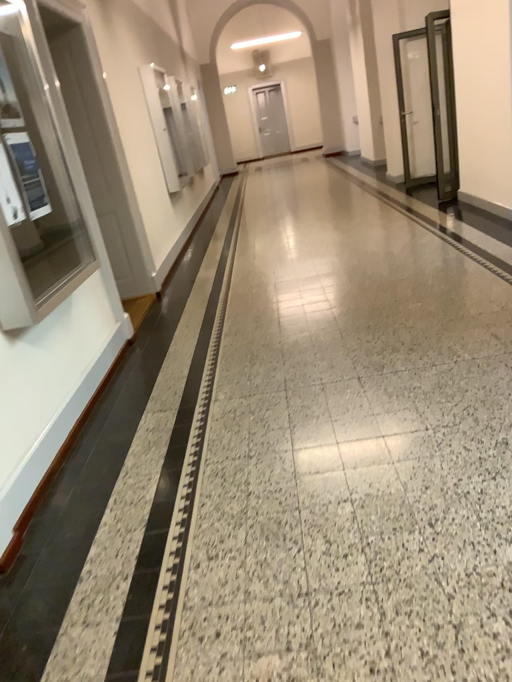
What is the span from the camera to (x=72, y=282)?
3.00 meters

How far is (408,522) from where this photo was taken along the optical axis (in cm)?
199

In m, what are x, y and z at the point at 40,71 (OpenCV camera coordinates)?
(-1.18, -1.45, 3.10)

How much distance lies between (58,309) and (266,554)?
1731 millimetres

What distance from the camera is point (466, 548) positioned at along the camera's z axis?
1829 millimetres

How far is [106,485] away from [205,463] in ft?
1.48

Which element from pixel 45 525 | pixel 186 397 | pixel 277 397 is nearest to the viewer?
pixel 45 525

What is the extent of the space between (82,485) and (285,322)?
6.37 ft

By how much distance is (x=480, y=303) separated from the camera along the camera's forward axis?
12.3ft

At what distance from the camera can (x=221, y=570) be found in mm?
1934

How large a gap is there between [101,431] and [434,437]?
67.2 inches

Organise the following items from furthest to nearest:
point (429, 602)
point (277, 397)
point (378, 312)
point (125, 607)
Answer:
1. point (378, 312)
2. point (277, 397)
3. point (125, 607)
4. point (429, 602)

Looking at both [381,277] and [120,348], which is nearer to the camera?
[120,348]

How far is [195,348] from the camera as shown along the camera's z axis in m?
3.96

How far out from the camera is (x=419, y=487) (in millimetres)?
2150

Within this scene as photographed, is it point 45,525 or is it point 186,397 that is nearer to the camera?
point 45,525

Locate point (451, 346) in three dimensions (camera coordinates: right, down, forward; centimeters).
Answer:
(110, 4, 322)

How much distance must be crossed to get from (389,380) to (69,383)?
5.61ft

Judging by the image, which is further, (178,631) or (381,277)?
(381,277)

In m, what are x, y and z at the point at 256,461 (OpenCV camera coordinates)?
(0.00, 0.54, 2.52)

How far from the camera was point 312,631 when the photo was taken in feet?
5.40

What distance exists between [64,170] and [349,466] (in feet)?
7.60

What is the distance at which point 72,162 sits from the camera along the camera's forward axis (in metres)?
3.38
